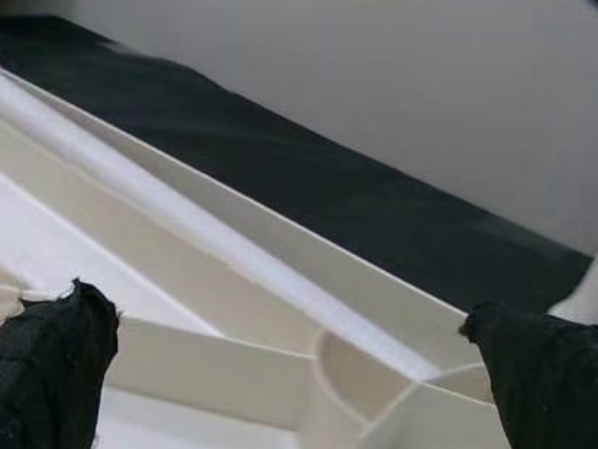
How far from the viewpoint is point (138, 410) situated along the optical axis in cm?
19.7

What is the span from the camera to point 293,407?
0.201m

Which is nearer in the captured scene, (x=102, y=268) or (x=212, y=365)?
(x=212, y=365)

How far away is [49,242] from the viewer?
0.898ft

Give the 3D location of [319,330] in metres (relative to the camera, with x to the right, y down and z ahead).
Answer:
(0.007, 0.040, 0.223)

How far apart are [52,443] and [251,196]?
0.317 meters

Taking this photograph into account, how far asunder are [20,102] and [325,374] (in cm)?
25.1

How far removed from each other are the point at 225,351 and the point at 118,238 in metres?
0.096

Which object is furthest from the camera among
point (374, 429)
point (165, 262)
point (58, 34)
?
point (58, 34)

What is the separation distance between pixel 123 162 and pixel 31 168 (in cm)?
5.8

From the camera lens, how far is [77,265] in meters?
0.262

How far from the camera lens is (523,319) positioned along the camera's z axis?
0.315 ft

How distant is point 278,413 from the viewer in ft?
0.666

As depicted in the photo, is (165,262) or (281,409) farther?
(165,262)

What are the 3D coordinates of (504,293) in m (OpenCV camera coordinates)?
(0.121, 0.041, 0.358)

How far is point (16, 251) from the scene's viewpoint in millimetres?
262

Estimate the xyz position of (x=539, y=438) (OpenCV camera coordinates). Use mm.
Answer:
(33, 30, 84)

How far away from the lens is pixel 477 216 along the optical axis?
462 millimetres

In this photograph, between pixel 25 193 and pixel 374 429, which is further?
pixel 25 193

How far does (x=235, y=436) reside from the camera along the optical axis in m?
0.197

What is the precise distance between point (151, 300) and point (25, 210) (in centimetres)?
9.7

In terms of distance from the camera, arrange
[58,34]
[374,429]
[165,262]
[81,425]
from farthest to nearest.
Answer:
1. [58,34]
2. [165,262]
3. [374,429]
4. [81,425]

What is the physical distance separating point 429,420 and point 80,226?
0.189m
